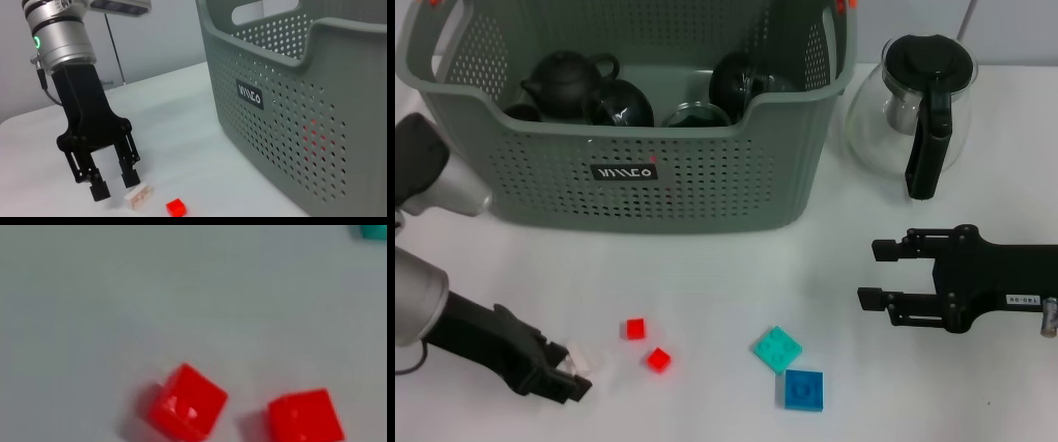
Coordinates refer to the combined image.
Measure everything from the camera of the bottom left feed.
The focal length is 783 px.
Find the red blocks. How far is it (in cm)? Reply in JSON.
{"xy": [189, 405], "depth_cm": 21.3}
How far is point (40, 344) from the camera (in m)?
0.219
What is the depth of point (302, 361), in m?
0.248
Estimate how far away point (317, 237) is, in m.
0.272
